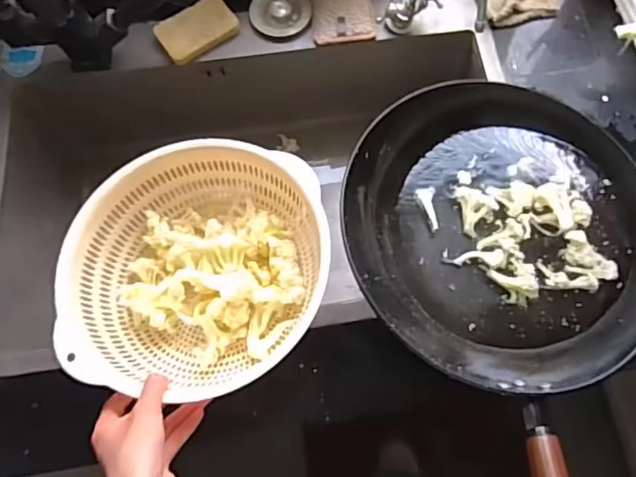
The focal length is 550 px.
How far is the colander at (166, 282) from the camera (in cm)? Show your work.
Endpoints: (54, 271), (330, 271)
True span ≈ 29.7 cm
Span in pixels = 330 - 54 = 276 px
Depth = focal length * true span / span in pixels = 550 * 29.7 / 276 = 59.2 cm
